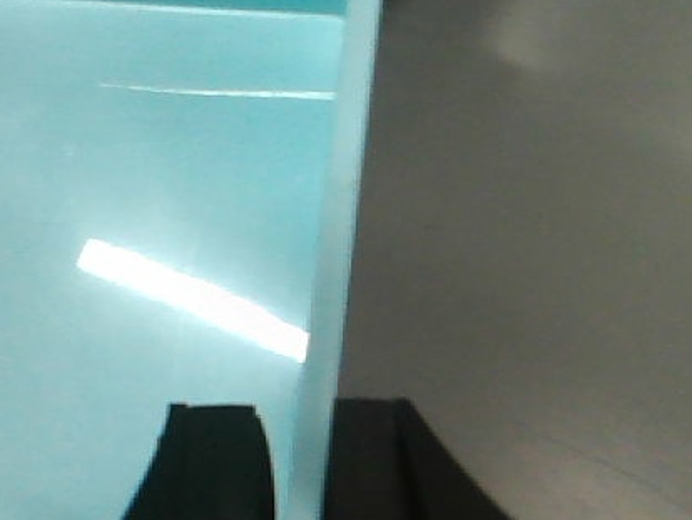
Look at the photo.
Query: From where the camera sits, does the surface at (203, 509) lie nearer than the bin wall at pixel (350, 131)?
[A] No
[B] Yes
Result: [B]
Query: From where the camera sits, does the surface at (330, 340) lie nearer than the surface at (86, 457)?
[A] Yes
[B] No
Result: [A]
Query: From where the camera sits, does the surface at (258, 61) lie nearer than the surface at (137, 509)?
[A] Yes
[B] No
Result: [B]
Query: Work out how far the surface at (203, 509) is from the bin wall at pixel (350, 131).
[A] 13.4 cm
[B] 6.1 cm
Result: [B]
Query: how far away is the surface at (149, 194) from the camera in this shot
[A] 20.0 cm
[B] 28.3 cm
Result: [A]
